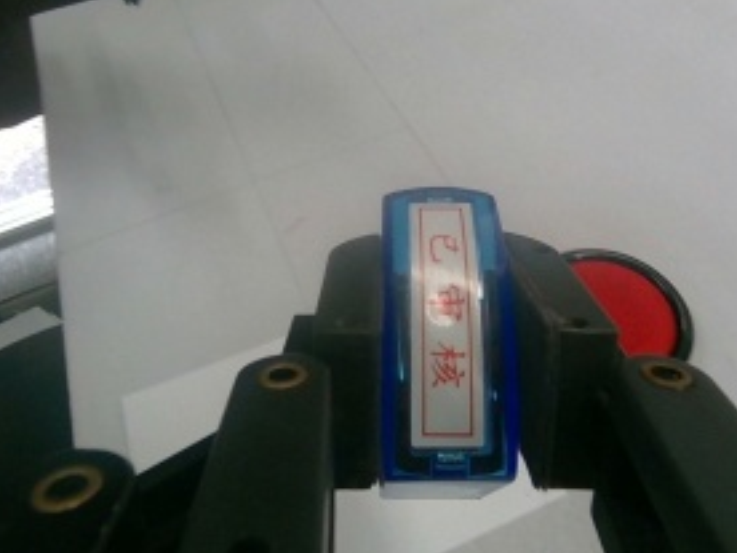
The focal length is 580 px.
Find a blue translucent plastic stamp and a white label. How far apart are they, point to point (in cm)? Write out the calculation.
Blue translucent plastic stamp: pixel (447, 308), depth ≈ 8.8 cm
White label: pixel (447, 351), depth ≈ 8.6 cm
Difference across the image ≈ 0.6 cm
Depth difference = 8.8 - 8.6 = 0.2 cm
Total distance = sqrt(difference across the image^2 + depth difference^2) = sqrt(0.6^2 + 0.2^2) = 0.6 cm
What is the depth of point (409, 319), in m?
0.088
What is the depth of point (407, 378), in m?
0.085
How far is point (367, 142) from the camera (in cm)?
32.6
